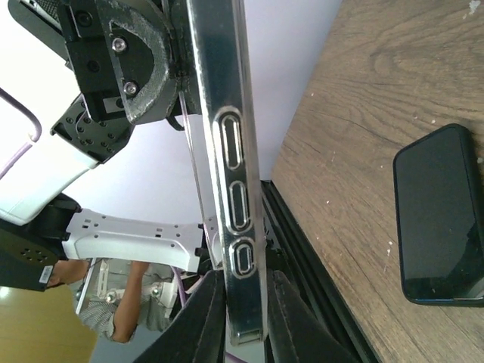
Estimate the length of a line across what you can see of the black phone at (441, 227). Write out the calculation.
Real size ≈ 15.1 cm
Edge pixels: (434, 132), (447, 305)
Size in pixels = sqrt((447 - 434)^2 + (305 - 132)^2) = 173 px
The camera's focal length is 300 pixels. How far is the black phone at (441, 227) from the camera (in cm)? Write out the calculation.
Distance from the camera = focal length * real size / size in pixels = 300 * 15.1 / 173 = 26.2 cm
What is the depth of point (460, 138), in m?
0.247
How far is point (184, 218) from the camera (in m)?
0.803
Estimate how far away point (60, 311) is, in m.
2.807
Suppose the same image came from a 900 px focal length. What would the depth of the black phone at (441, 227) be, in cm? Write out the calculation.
Distance from the camera = focal length * real size / size in pixels = 900 * 15.1 / 173 = 78.6 cm
